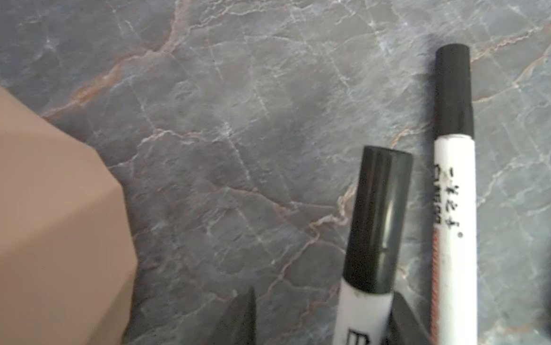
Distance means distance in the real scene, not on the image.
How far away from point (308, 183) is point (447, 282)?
0.057 m

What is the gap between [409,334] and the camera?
0.078 meters

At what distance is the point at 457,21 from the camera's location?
0.123m

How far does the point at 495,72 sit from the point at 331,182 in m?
0.082

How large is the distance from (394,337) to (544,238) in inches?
3.14

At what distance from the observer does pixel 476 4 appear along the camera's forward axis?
0.124 metres

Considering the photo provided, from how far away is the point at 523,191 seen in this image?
0.381 feet

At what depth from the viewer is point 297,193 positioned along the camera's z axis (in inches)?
4.83

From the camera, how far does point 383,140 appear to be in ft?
0.399

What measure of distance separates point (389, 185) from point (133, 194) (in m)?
0.094

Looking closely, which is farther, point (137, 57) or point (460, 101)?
point (137, 57)

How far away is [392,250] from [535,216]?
0.081 meters

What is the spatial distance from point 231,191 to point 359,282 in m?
0.061

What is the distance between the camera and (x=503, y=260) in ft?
0.377

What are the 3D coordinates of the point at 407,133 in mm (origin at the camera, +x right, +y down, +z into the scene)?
(53, -15, 121)

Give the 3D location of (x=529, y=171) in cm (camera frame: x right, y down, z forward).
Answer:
(10.1, 0.0, 11.6)

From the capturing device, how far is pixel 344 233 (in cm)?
12.0

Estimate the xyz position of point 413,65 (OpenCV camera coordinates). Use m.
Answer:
(0.058, -0.042, 0.123)

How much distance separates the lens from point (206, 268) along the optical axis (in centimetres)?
12.3

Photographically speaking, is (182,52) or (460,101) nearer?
(460,101)
